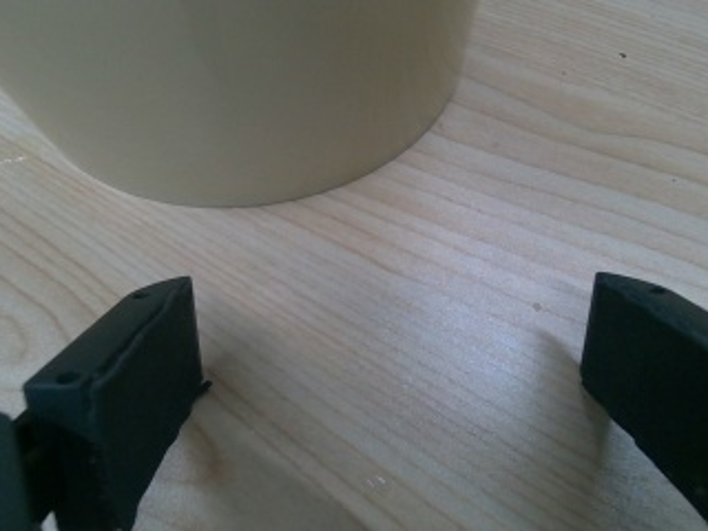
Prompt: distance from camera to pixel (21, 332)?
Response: around 4.1 inches

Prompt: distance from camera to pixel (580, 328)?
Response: around 4.2 inches

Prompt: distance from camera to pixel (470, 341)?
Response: around 4.1 inches

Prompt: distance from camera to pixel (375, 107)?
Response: around 4.3 inches

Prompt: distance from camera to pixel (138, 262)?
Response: around 4.5 inches

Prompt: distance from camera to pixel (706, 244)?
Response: around 4.6 inches

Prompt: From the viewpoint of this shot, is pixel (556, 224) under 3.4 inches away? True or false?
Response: false

